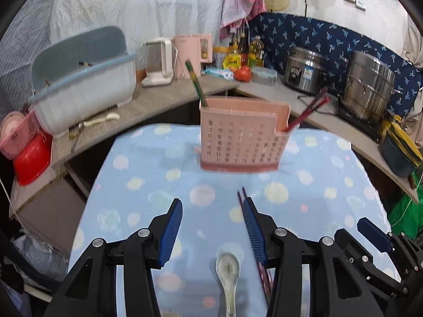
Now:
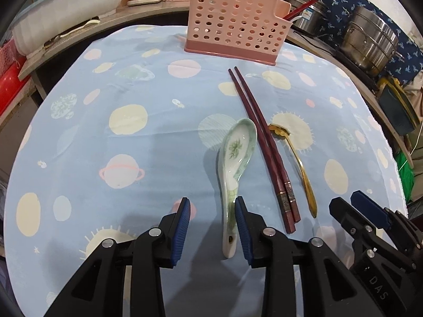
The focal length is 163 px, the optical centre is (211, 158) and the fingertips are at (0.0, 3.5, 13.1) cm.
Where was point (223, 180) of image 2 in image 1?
[223, 285]
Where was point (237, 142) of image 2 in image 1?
[229, 265]
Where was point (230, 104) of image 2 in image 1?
[238, 229]
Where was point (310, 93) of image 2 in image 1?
[306, 194]
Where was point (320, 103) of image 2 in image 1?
[313, 205]
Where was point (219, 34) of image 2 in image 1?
[228, 156]
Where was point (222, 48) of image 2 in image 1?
[231, 166]
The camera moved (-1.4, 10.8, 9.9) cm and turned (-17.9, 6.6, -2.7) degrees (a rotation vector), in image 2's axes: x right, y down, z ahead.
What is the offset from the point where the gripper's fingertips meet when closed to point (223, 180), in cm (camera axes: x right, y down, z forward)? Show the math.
Match in image 1: (223, 285)
Lens distortion: too large to triangulate
Estimated depth ~ 13.3 cm
Right of the camera = (x - centre x) * depth / focal length = (223 - 211) * 13.3 / 163 = 1.0 cm
Down from the camera = (y - centre y) * depth / focal length = (180 - 158) * 13.3 / 163 = 1.8 cm
Offset = (right, down, depth) - fingertips = (1.0, 1.8, 13.3) - (0.0, 3.5, 13.1) = (1.0, -1.7, 0.2) cm
Between the fingers? maybe
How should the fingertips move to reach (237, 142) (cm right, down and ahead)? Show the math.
Match in image 1: (229, 265)
Lens distortion: too large to triangulate
Estimated depth ~ 14.3 cm
Right of the camera = (x - centre x) * depth / focal length = (237 - 211) * 14.3 / 163 = 2.3 cm
Down from the camera = (y - centre y) * depth / focal length = (142 - 158) * 14.3 / 163 = -1.4 cm
Offset = (right, down, depth) - fingertips = (2.3, -1.4, 14.3) - (0.0, 3.5, 13.1) = (2.3, -4.9, 1.2) cm
Between the fingers? no
